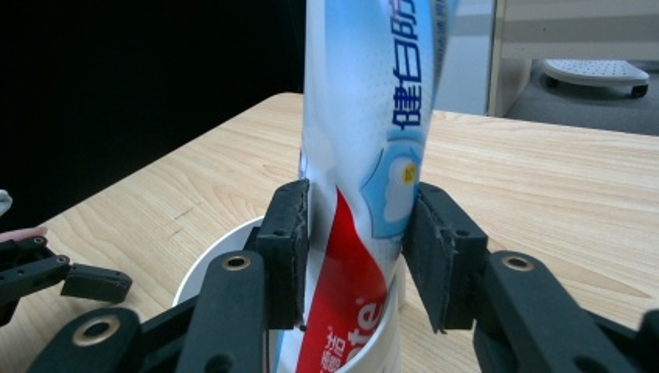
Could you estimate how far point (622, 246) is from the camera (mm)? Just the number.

210

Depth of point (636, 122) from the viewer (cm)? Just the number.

125.9

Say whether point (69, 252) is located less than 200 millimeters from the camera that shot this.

no

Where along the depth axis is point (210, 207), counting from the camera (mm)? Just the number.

331

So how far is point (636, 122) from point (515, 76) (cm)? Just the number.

46.5

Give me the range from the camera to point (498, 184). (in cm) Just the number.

27.9

